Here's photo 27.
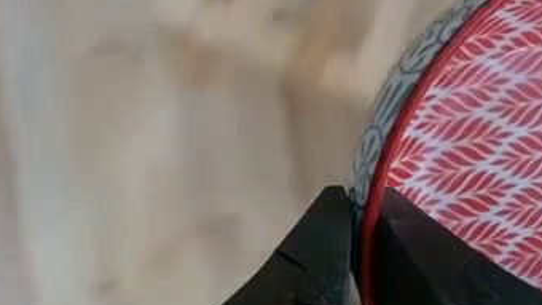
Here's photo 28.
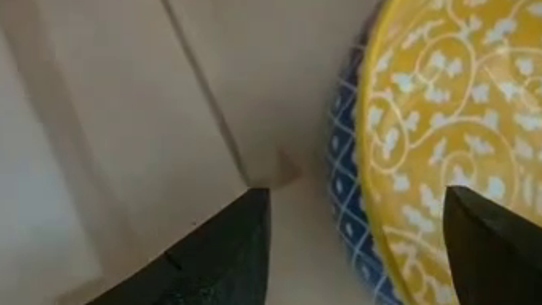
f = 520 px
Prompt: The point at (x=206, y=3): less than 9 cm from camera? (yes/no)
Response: No.

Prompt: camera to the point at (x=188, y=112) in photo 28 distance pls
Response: 15.7 cm.

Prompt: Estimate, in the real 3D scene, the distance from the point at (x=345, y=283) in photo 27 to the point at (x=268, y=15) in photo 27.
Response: 33.1 cm.

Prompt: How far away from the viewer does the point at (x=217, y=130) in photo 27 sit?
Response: 37.6 cm.

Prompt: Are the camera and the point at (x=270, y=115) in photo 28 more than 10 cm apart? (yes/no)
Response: Yes.

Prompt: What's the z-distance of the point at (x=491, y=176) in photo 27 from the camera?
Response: 13.7 cm.

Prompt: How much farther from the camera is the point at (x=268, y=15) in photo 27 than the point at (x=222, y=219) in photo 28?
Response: 28.7 cm.

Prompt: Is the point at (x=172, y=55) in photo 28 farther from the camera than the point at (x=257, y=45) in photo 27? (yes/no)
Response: No.

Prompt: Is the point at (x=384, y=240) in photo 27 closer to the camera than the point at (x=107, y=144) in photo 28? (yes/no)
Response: Yes.

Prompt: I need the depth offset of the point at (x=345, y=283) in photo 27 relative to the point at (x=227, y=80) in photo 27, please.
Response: -30.7 cm.

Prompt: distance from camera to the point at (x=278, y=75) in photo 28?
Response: 16.3 cm.

